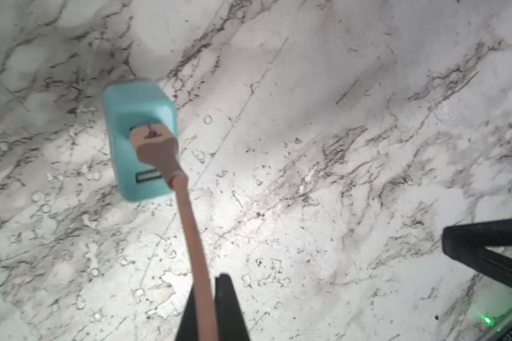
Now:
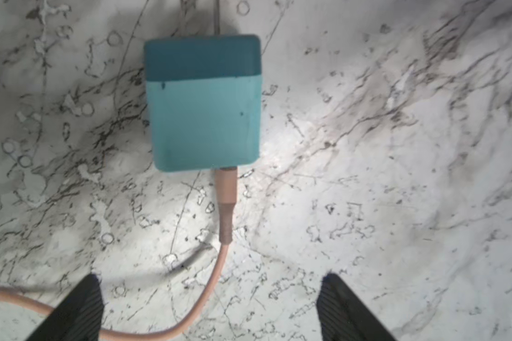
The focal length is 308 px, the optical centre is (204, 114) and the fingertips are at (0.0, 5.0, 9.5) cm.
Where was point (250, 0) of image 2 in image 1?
[213, 115]
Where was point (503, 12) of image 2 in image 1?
[372, 137]
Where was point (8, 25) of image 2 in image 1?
[53, 116]
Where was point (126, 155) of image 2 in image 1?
[118, 210]
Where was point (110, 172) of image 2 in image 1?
[104, 222]
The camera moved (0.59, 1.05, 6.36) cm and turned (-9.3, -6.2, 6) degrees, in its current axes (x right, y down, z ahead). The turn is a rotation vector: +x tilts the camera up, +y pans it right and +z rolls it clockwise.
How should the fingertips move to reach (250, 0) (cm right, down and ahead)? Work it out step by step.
Match in image 1: (213, 115)
Lens distortion: small, but non-square pixels can throw off triangulation
Depth ≈ 12.1 cm
Right of the camera ≈ 1.8 cm
Down from the camera ≈ -4.2 cm
Offset = (right, down, depth) − fingertips = (1.8, -4.2, 12.1) − (0.0, 5.0, 9.5) = (1.8, -9.2, 2.6) cm
Would closing now pinch that exact spot? no
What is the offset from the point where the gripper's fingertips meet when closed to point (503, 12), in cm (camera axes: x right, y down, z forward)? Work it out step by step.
Match in image 1: (372, 137)
Lens distortion: small
Without the rotation = (372, 137) rotated by (9.3, 6.2, -6) degrees = (418, 66)
Disparity in x = 418 − 503 = -85 px
Pixels from centre = 418 − 204 = 214 px
Depth = (focal length × move right − pixels from centre × move ahead) / disparity = (308 × 0.59 − 214 × 6.36) / (-85) = (181.72 − 1361.04) / (-85) = -1179.32 / (-85) = 13.9 cm
Right of the camera ≈ 13.5 cm
Down from the camera ≈ -4.3 cm
Offset = (right, down, depth) − fingertips = (13.5, -4.3, 13.9) − (0.0, 5.0, 9.5) = (13.5, -9.3, 4.4) cm
Would closing now pinch that exact spot? no
